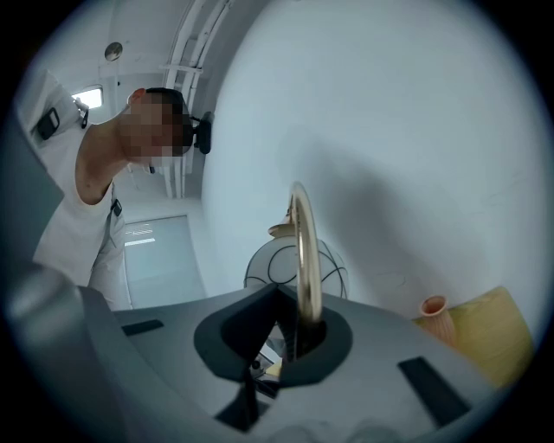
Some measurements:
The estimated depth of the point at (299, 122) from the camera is 37.2 cm.
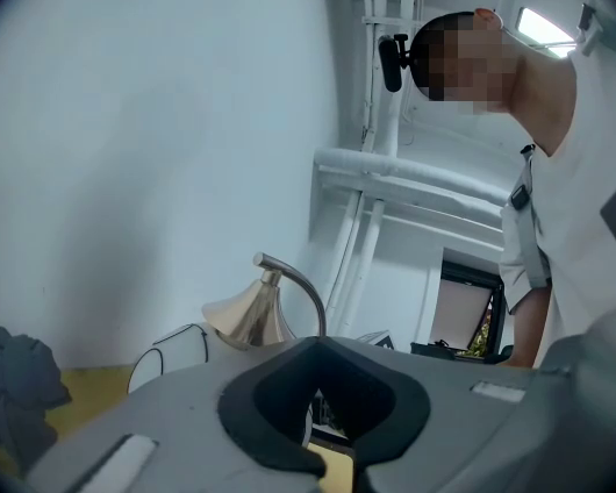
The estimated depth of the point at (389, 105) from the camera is 121.5 cm.
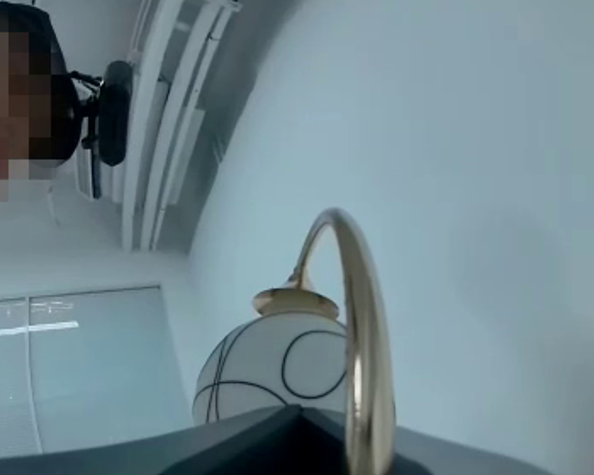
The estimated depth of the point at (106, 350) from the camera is 155.1 cm.
